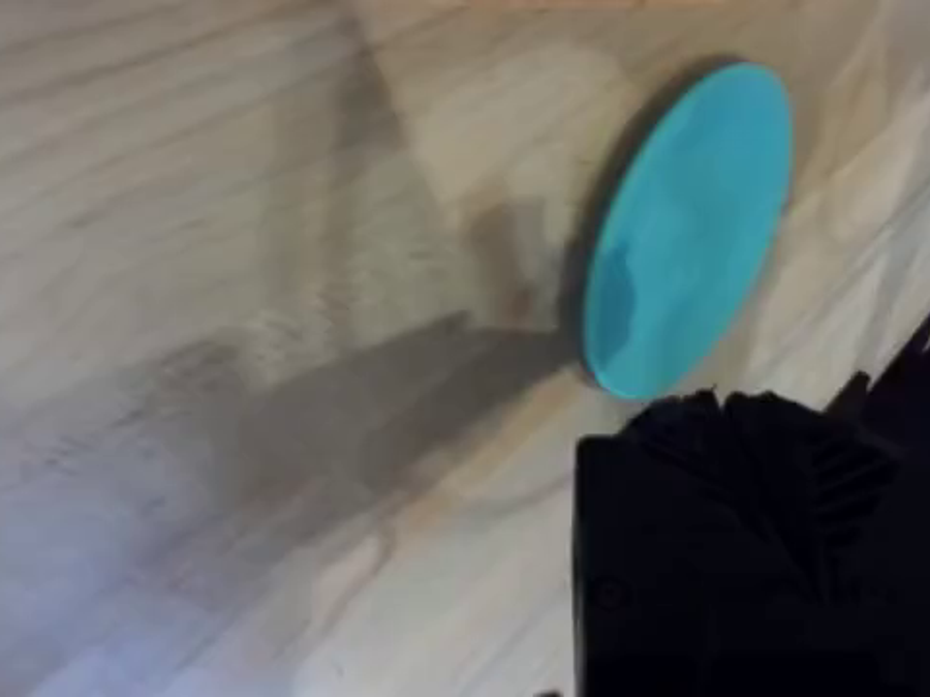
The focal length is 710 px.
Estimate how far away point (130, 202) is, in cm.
10.5
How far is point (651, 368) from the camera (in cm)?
25.2
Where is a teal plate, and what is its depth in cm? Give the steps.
Pixel: (690, 223)
Edges: (616, 394), (760, 66)
Apparent size = sqrt((760 - 616)^2 + (394 - 66)^2) = 358 px
Real size: about 11.2 cm
Depth = focal length * real size / apparent size = 710 * 11.2 / 358 = 22.2 cm
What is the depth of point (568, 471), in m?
0.253
